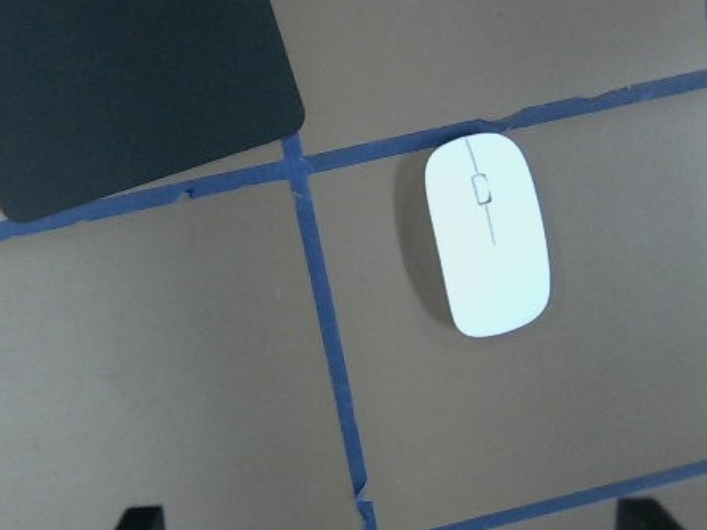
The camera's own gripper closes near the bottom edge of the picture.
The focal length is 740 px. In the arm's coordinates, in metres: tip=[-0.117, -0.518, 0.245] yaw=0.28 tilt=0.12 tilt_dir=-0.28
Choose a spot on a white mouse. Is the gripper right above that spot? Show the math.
White mouse: at (481, 194)
Where the gripper would land: (307, 276)
Offset right in the picture ≈ 0.091 m
Offset up in the picture ≈ 0.045 m
Picture right, in the arm's axes = (cos(yaw), sin(yaw)) = (cos(0.28), sin(0.28)) = (0.961, 0.276)
Picture up, in the arm's axes = (-sin(yaw), cos(yaw)) = (-0.276, 0.961)
Move = offset right × picture right + offset up × picture up = 0.091 × (0.961, 0.276) + 0.045 × (-0.276, 0.961) = (0.075, 0.068) m
New position = tip + move = (-0.117, -0.518) + (0.075, 0.068) = (-0.042, -0.450) m
Distance to move = √(0.075² + 0.068²) = 0.101 m
Lined up (within 0.02 m)? 0.101 ≥ 0.02, so no
